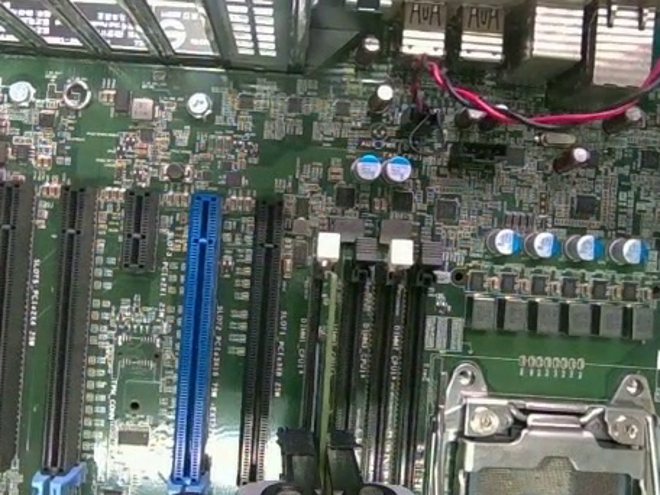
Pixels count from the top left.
### Now find how far the spot at (36, 77) is from the spot at (333, 207). I need it in centimeters. Digits only.
10.6

### For this image, determine the depth of the spot at (361, 301). I need it in centimeters. Digits only.
18.5

### For this image, determine the depth of the spot at (582, 261). I need it in centimeters. Digits only.
19.2

### depth from camera for the spot at (426, 80)
I need it in centimeters. Digits only.
18.7

### Checking: how far is the spot at (352, 385) from my camera right now? I need it in centimeters. Digits only.
18.5

### Tell me the distance from the viewpoint to the spot at (209, 246). I need it in centimeters. Digits only.
17.6

### How far does the camera sit from the spot at (36, 77)? I need it in centimeters. Digits only.
17.8

### The spot at (209, 246) is how far from the spot at (582, 261)? I need it in centimeters. Digits only.
12.1

